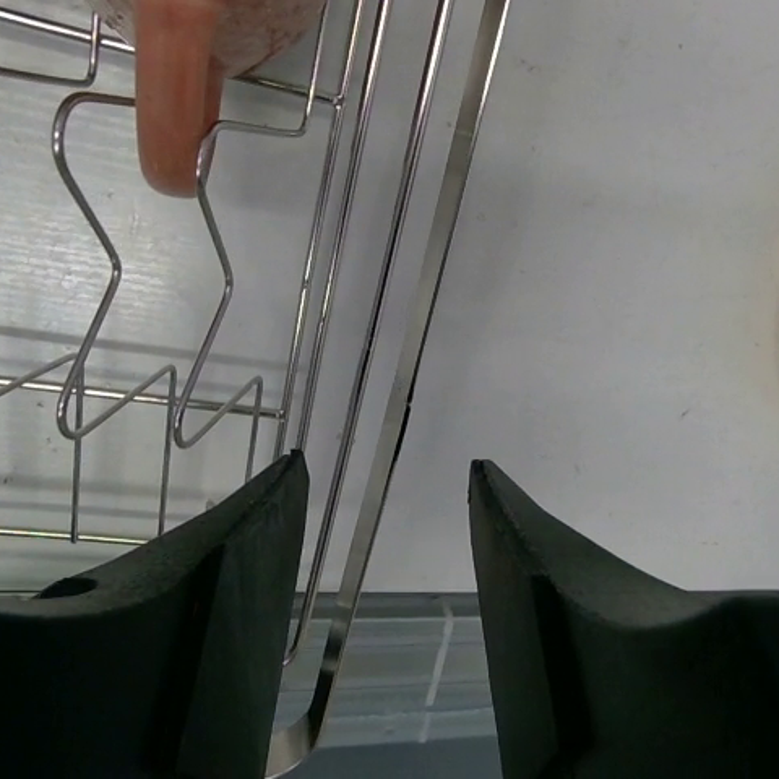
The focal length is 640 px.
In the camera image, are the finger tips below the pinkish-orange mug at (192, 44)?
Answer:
yes
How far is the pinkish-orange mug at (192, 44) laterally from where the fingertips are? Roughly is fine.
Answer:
4 centimetres left
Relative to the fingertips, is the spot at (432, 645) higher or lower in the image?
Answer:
lower
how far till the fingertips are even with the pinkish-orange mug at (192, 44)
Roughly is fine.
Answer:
5 centimetres
